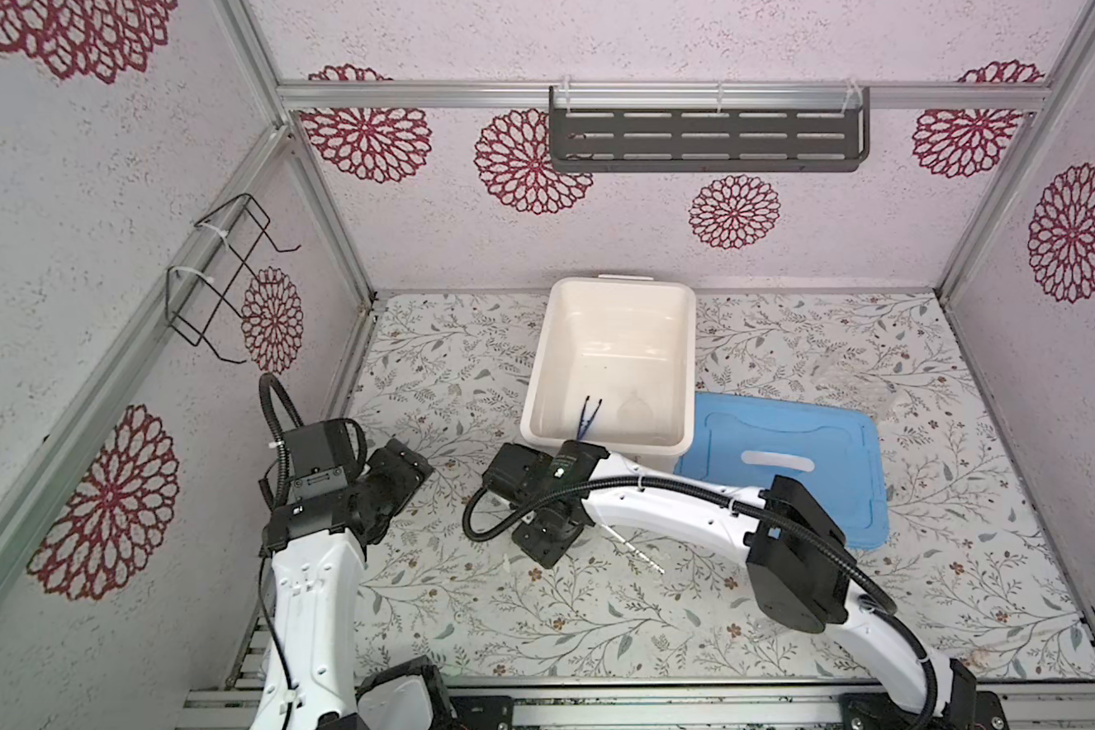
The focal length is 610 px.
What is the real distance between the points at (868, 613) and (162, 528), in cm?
81.1
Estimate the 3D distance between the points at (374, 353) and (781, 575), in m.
0.899
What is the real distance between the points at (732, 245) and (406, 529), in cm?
77.6
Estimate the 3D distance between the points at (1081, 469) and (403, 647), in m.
1.011
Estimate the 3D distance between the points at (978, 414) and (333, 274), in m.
1.213
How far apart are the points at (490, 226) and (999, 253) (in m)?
0.948
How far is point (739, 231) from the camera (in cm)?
118.8
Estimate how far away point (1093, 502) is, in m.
0.904
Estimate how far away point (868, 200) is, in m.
1.128
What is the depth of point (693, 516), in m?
0.568
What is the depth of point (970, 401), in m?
1.084
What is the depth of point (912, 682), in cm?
62.1
